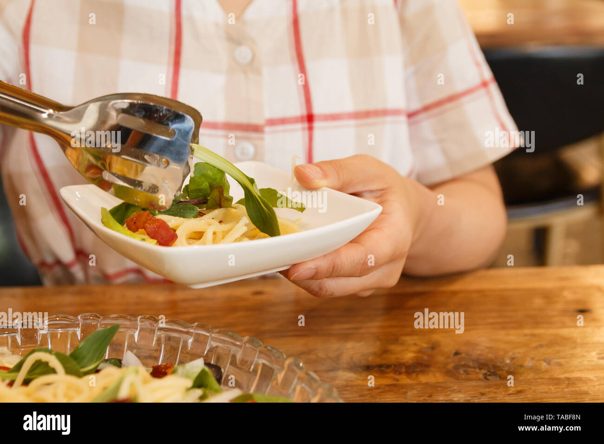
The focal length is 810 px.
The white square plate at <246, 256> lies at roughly 40.4 centimeters from the camera.
